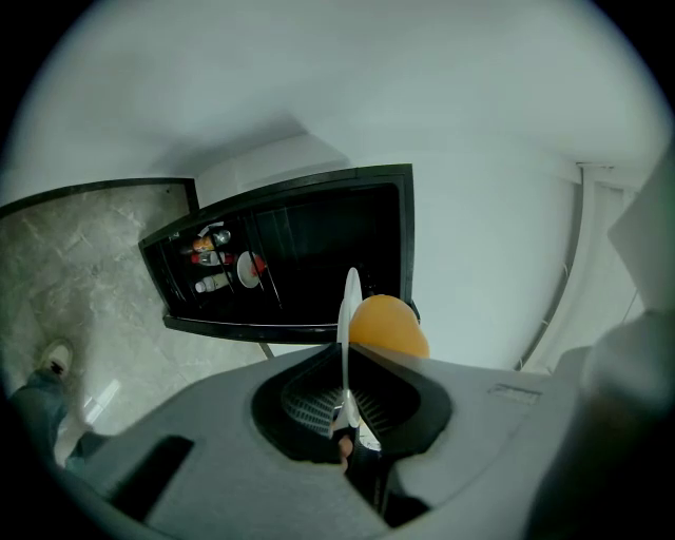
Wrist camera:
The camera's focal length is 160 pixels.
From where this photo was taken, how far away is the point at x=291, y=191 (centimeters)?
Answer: about 28.9 centimeters
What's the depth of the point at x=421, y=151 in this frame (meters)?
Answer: about 0.510 meters
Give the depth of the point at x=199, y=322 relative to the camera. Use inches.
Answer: about 17.4 inches
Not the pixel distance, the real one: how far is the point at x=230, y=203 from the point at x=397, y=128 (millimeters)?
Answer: about 641 millimeters
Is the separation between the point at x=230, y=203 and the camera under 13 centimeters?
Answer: nope
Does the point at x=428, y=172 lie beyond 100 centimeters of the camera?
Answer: nope
